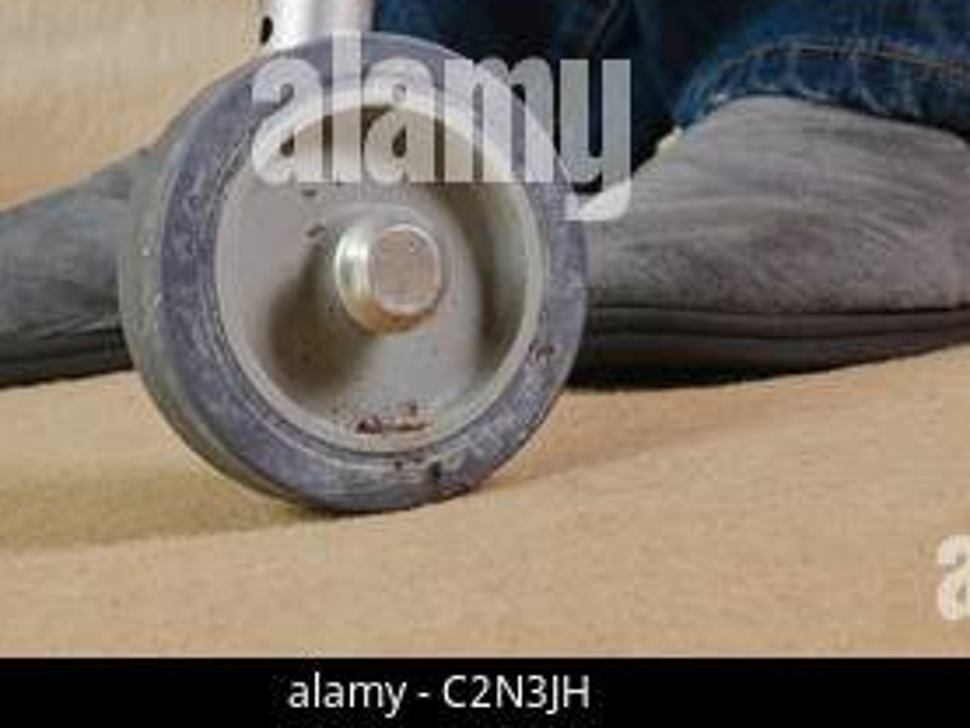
Prompt: Determine the physical width of the gray rubber wheel located at x=355, y=274.
Response: around 121 mm

Prompt: how wide would u say the wheel axle bolt is
Response: around 28 mm

